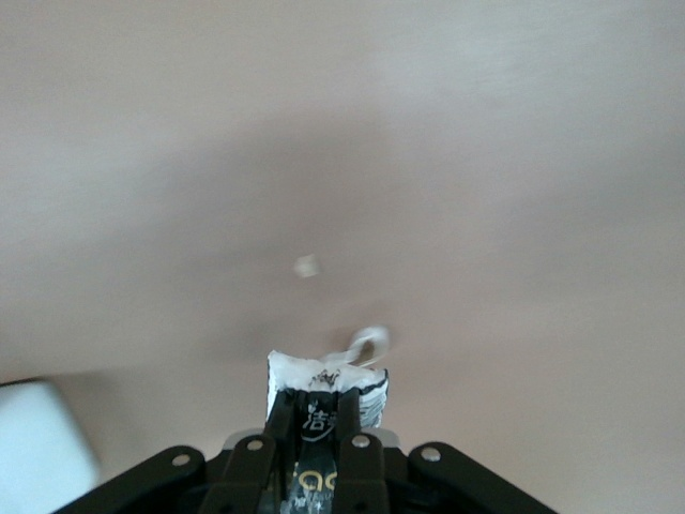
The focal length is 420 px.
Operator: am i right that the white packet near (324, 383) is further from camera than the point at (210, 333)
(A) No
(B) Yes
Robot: (A)
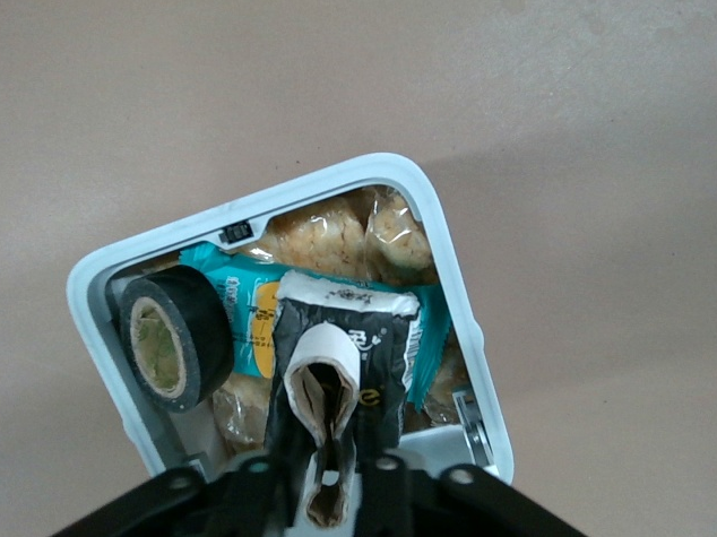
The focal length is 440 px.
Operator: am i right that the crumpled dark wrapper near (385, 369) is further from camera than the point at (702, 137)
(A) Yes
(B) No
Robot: (B)
